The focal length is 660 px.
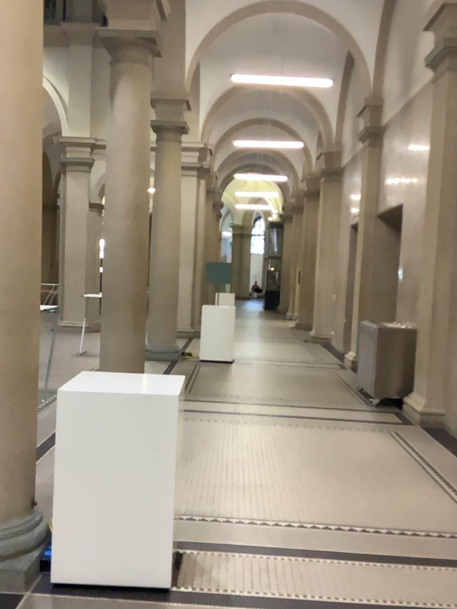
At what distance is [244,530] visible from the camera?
4061mm

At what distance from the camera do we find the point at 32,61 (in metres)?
3.31

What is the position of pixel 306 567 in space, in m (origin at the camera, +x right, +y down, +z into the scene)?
(0.42, 1.44, 3.59)

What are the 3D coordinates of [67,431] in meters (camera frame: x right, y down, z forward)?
(-0.80, 0.63, 3.24)

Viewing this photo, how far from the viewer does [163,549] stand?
127 inches

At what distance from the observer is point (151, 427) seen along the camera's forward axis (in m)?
3.22

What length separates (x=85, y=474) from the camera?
3228mm

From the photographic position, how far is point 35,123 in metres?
3.36

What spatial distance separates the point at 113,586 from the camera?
322 centimetres

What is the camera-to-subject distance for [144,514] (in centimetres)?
322

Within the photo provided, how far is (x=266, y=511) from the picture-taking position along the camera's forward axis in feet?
14.4
